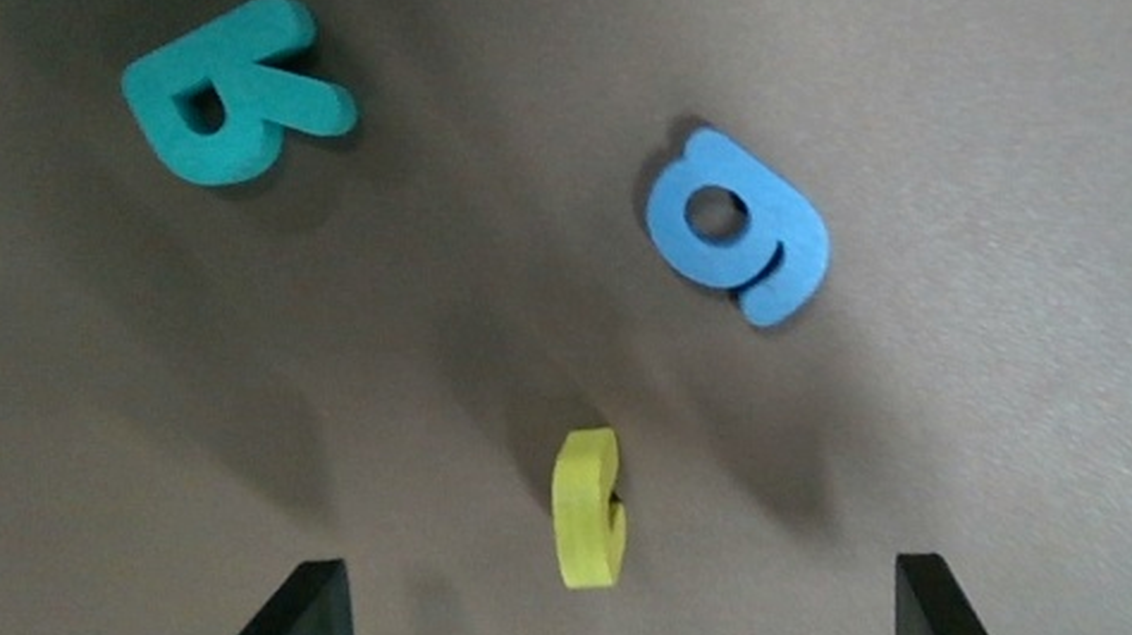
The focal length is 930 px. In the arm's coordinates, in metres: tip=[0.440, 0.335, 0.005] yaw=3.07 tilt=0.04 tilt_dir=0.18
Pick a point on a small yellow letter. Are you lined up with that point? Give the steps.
Small yellow letter: at (588, 507)
Going straight down, the gripper lands at: (629, 543)
Gap right in the picture ≈ -0.004 m
Gap up in the picture ≈ 0.017 m
Picture right, in the arm's axes = (cos(yaw), sin(yaw)) = (cos(3.07), sin(3.07)) = (-0.997, 0.072)
Picture up, in the arm's axes = (-sin(yaw), cos(yaw)) = (-0.072, -0.997)
Move = gap right × picture right + gap up × picture up = -0.004 × (-0.997, 0.072) + 0.017 × (-0.072, -0.997) = (0.003, -0.017) m
Target = tip + move = (0.440, 0.335) + (0.003, -0.017) = (0.443, 0.318) m
Distance to move = √(0.003² + (-0.017)²) = 0.017 m
Lined up (within 0.02 m)? 0.017 < 0.02, so yes
